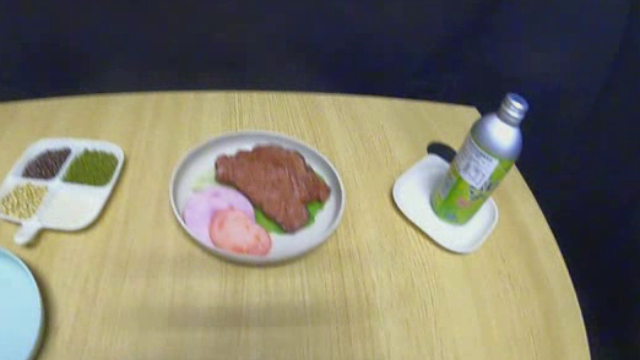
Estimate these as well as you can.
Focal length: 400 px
Do you think the wooden table at x=168, y=333 or the spot at x=313, y=145 is closer to the camera?
(1) the spot at x=313, y=145 (2) the wooden table at x=168, y=333
-> (2) the wooden table at x=168, y=333
